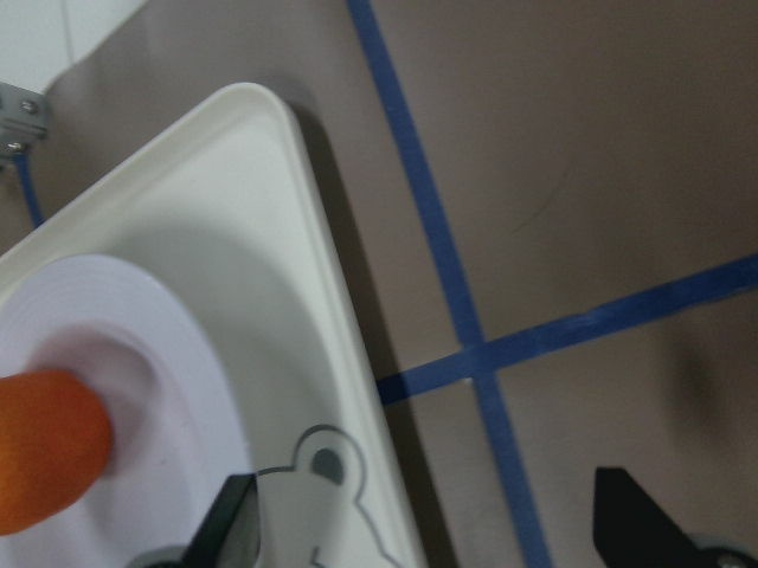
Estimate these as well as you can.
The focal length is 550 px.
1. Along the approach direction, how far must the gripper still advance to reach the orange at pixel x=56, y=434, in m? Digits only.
0.085
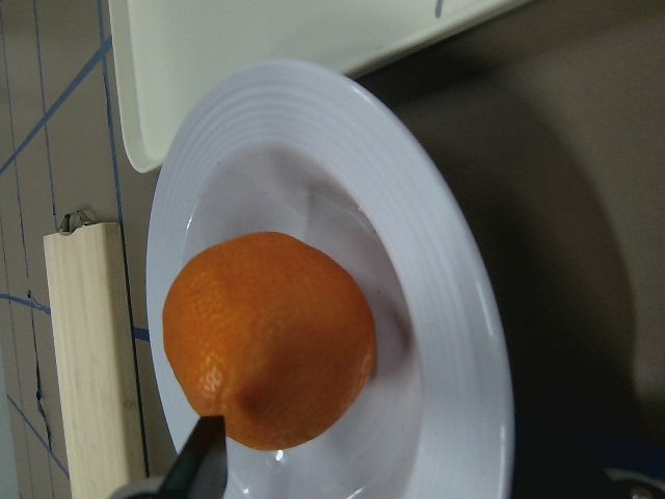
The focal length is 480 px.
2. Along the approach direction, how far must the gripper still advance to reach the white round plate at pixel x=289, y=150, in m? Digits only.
0.023
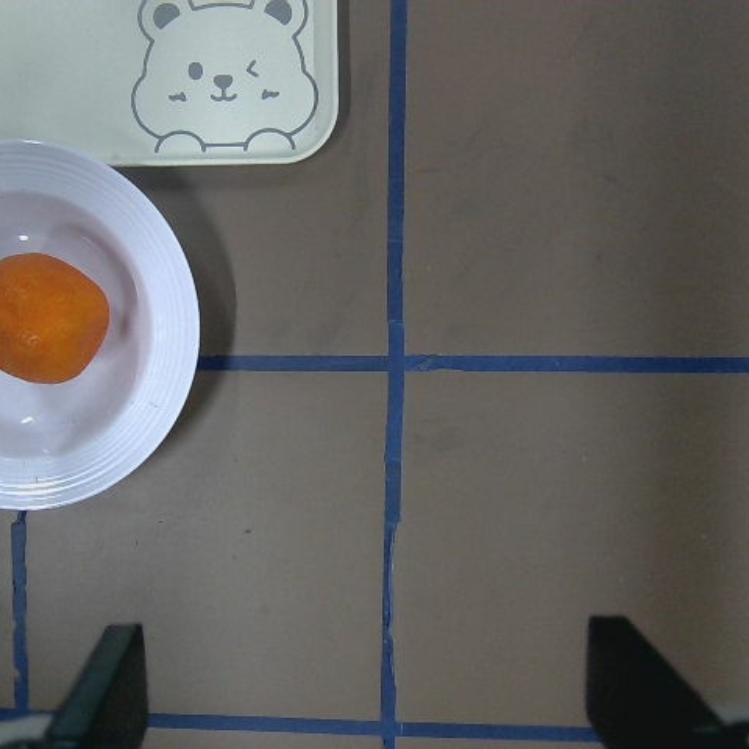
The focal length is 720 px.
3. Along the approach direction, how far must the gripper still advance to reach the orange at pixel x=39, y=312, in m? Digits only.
0.245
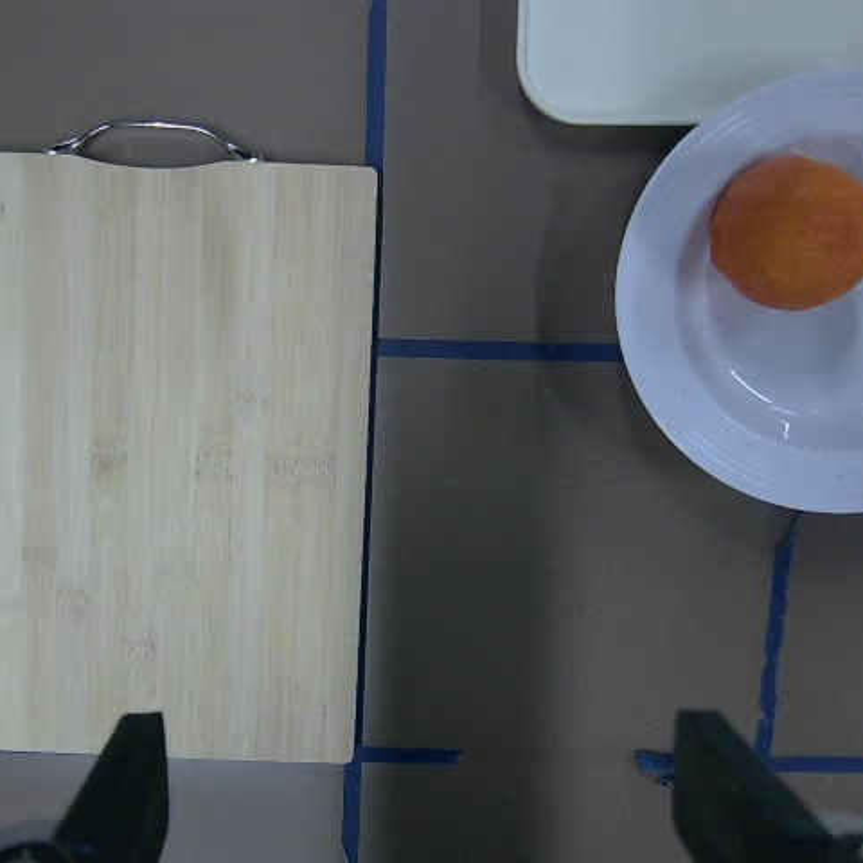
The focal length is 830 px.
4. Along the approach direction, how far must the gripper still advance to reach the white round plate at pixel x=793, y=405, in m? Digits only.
0.298
